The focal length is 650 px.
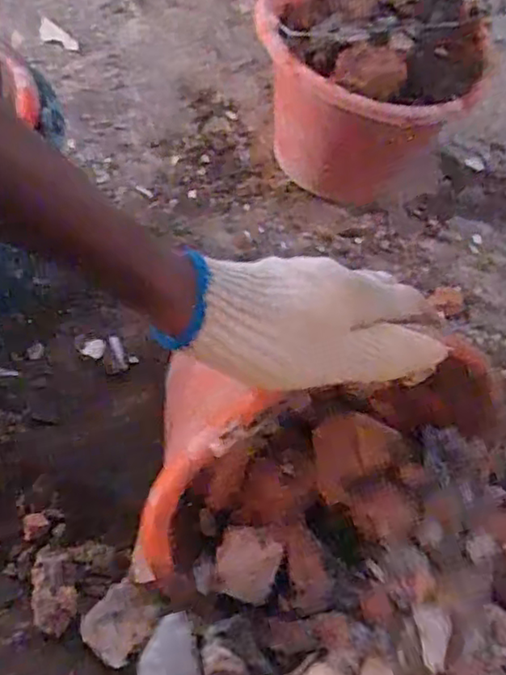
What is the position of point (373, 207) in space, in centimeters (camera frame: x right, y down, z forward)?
(13.4, -14.5, 72.7)

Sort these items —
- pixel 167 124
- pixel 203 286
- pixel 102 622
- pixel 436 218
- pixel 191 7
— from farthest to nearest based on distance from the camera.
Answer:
pixel 191 7
pixel 167 124
pixel 436 218
pixel 102 622
pixel 203 286

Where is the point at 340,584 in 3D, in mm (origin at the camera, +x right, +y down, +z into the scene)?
(54, 151, 393)

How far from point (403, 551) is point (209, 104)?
2.032 ft

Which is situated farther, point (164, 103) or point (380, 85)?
point (164, 103)

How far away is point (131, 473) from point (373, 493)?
22.3 cm

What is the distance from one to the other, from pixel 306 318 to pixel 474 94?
0.382 metres

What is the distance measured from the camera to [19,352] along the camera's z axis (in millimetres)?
603

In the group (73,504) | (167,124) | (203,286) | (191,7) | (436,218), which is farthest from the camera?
(191,7)

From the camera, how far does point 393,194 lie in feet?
2.395

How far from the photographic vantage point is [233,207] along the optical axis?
2.409 ft

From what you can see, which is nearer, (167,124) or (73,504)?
(73,504)

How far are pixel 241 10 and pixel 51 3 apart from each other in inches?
10.54

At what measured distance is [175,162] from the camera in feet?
2.512

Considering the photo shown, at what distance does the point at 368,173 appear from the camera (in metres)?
0.723

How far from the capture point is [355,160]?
0.691 m

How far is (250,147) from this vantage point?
782 mm

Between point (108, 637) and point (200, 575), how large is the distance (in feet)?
0.336

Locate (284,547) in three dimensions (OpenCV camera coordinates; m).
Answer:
(0.020, 0.136, 0.415)

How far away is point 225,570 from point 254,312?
187 mm

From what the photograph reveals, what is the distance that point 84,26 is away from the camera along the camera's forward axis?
0.891 m

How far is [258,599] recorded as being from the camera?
1.381 ft

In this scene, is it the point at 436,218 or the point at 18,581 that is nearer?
the point at 18,581
